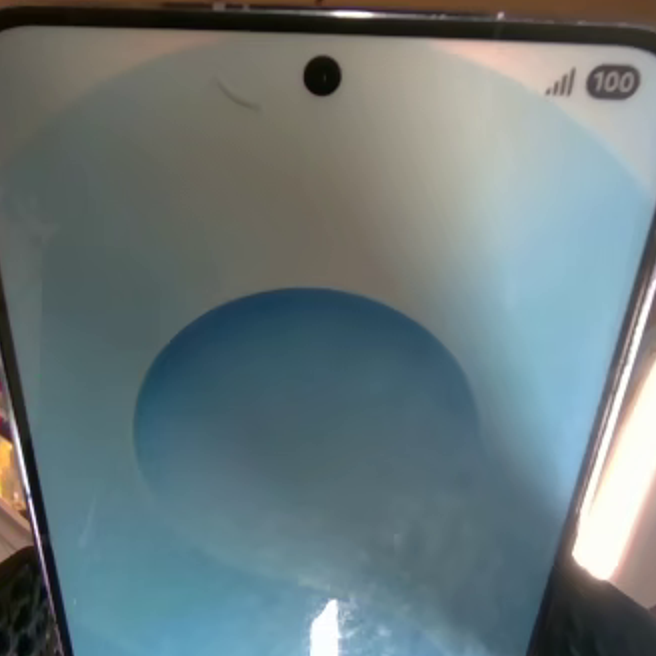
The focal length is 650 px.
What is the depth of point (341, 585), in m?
0.086
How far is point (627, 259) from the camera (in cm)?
6.7
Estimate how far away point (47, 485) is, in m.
0.080
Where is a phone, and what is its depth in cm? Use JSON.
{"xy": [327, 209], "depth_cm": 6.6}
